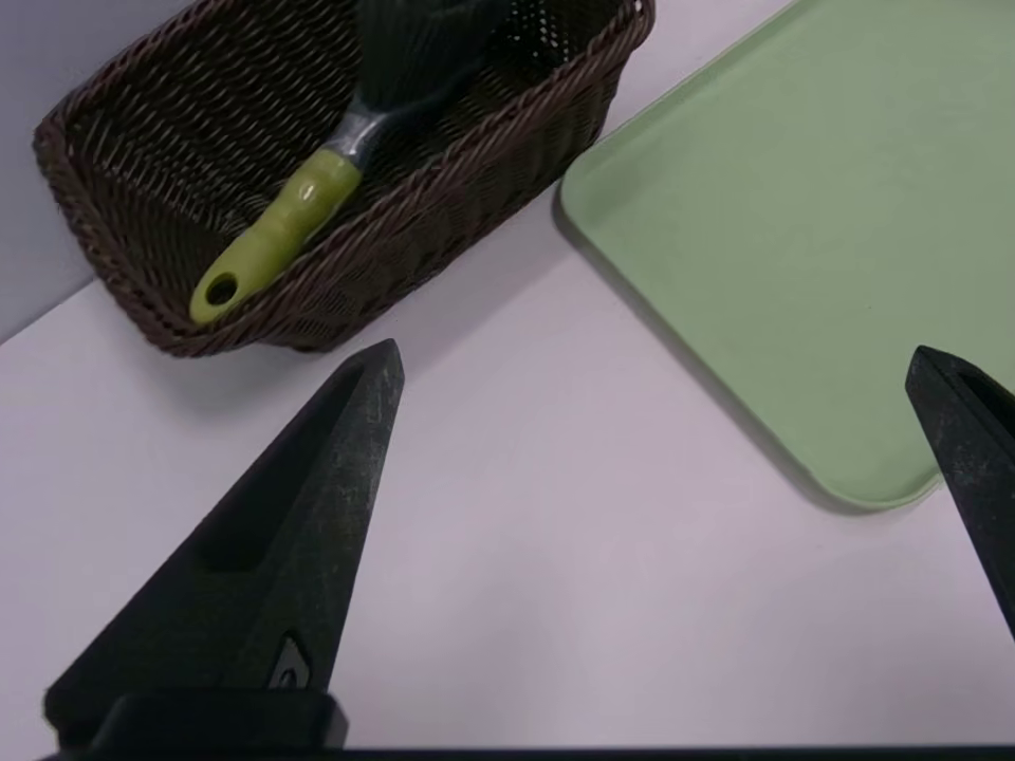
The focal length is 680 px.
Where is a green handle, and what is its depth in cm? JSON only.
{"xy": [259, 255], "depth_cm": 32.6}
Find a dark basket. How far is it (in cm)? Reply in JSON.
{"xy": [174, 141], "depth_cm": 40.2}
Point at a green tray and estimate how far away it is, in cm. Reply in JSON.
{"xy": [941, 172], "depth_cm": 38.0}
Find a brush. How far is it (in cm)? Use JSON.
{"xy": [424, 35], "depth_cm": 34.3}
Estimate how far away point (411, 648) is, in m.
0.339
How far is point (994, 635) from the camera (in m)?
0.297
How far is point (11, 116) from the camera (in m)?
0.369
